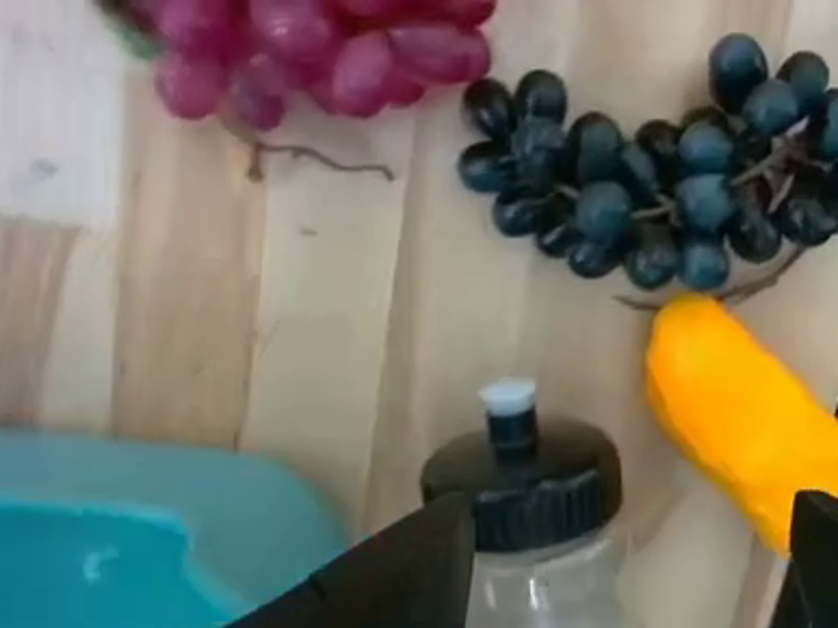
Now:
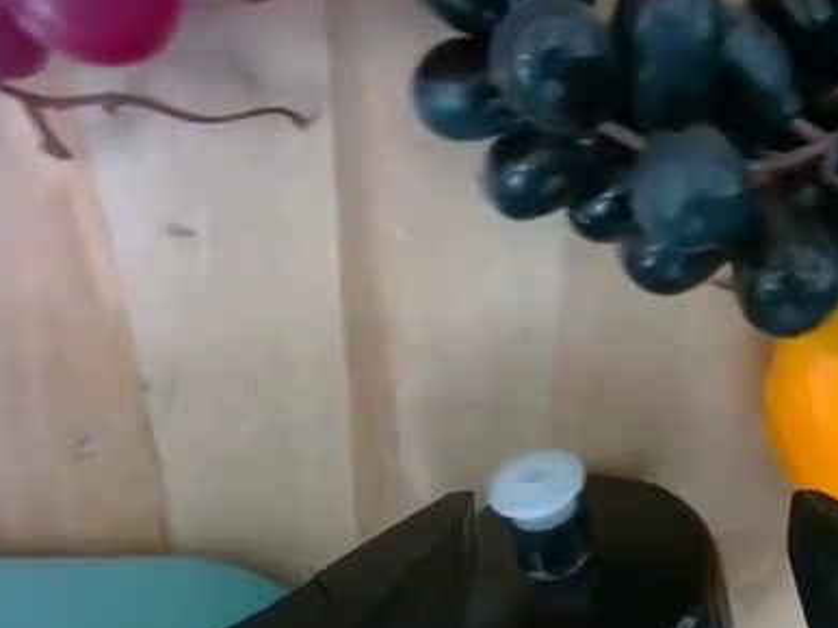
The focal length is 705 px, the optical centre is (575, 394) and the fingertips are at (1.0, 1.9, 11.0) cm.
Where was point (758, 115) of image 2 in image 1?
[639, 190]
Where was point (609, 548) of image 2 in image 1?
[546, 438]
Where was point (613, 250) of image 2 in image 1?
[560, 262]
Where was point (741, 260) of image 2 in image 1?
[629, 250]
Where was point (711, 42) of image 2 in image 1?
[616, 150]
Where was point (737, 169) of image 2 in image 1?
[627, 202]
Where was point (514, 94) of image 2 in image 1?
[521, 160]
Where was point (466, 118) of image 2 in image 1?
[489, 177]
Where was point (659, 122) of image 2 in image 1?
[590, 179]
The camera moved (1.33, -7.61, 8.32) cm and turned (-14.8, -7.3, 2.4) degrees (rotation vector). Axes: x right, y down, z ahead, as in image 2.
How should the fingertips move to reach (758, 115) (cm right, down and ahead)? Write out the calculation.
In image 1: (639, 190)
Lens distortion: small
Without the rotation = (639, 190) rotated by (14.8, 7.3, -2.4) degrees = (731, -41)
Disparity in y = -41 - 115 = -156 px
Pixels from centre = -41 - 394 = -435 px
Depth = (focal length · move down - pixels from centre · move ahead) / disparity = (705 · (-7.61) - (-435) · 8.32) / (-156) = (-5365.05 - (-3619.2)) / (-156) = -1745.85 / (-156) = 11.2 cm
Right of the camera = (x - centre x) · depth / focal length = (758 - 575) · 11.2 / 705 = 2.9 cm
Down from the camera = (y - centre y) · depth / focal length = (115 - 394) · 11.2 / 705 = -4.4 cm
From the fingertips = (right, down, depth) - fingertips = (2.9, -4.4, 11.2) - (1.0, 1.9, 11.0) = (1.9, -6.3, 0.2) cm
If I closed now, would that point be between the fingertips? no
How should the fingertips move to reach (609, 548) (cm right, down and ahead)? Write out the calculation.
In image 1: (546, 438)
Lens distortion: small
Without the rotation = (546, 438) rotated by (14.8, 7.3, -2.4) degrees = (635, 253)
Disparity in y = 253 - 548 = -295 px
Pixels from centre = 253 - 394 = -141 px
Depth = (focal length · move down - pixels from centre · move ahead) / disparity = (705 · (-7.61) - (-141) · 8.32) / (-295) = (-5365.05 - (-1173.12)) / (-295) = -4191.93 / (-295) = 14.2 cm
Right of the camera = (x - centre x) · depth / focal length = (609 - 575) · 14.2 / 705 = 0.7 cm
Down from the camera = (y - centre y) · depth / focal length = (548 - 394) · 14.2 / 705 = 3.1 cm
From the fingertips = (right, down, depth) - fingertips = (0.7, 3.1, 14.2) - (1.0, 1.9, 11.0) = (-0.3, 1.2, 3.2) cm
If I closed now, would that point be between the fingertips? no
